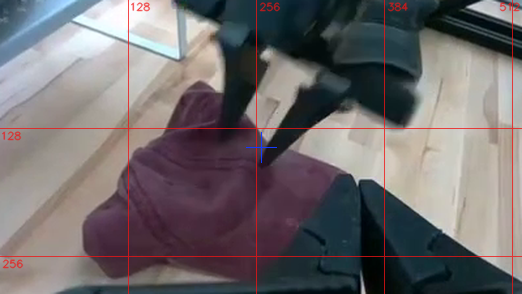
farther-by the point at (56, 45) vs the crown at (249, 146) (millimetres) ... 166
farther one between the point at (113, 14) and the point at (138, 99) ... point at (113, 14)
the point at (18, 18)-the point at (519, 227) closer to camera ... point at (18, 18)
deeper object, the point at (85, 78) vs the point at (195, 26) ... point at (195, 26)
